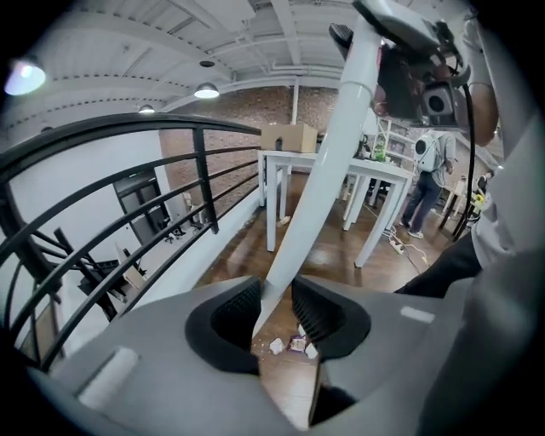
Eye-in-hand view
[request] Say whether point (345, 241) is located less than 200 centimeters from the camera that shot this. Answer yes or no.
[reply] yes
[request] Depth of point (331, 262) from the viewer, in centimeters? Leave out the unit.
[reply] 93.9
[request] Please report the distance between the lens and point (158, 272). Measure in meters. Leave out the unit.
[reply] 0.531
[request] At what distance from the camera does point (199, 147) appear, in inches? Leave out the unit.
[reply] 27.2
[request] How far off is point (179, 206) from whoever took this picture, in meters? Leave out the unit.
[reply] 5.055
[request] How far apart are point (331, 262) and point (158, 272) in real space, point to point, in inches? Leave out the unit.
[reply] 45.9
